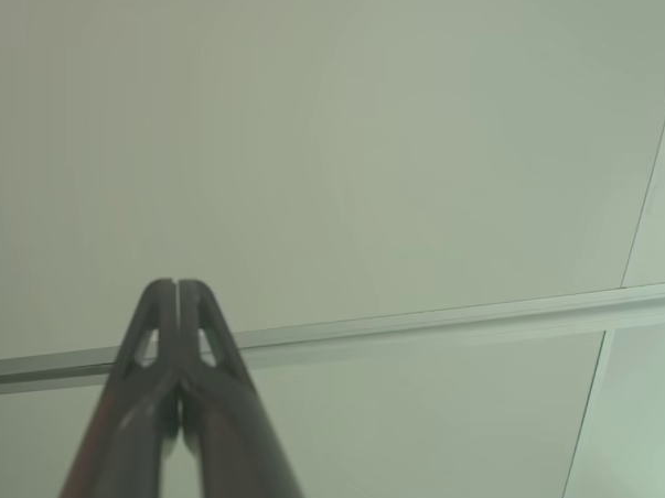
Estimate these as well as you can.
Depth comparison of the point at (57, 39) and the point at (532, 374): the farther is the point at (532, 374).
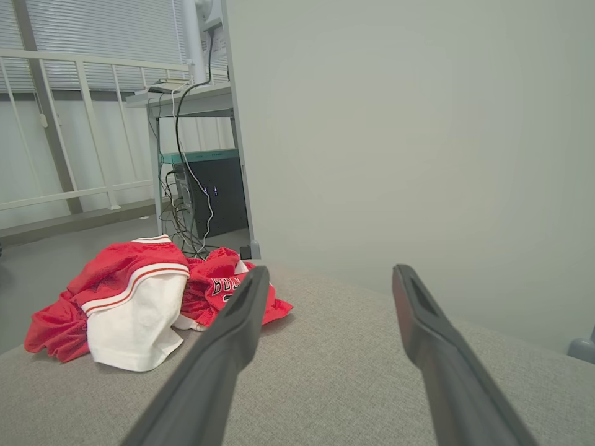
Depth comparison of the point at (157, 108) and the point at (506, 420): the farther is the point at (157, 108).
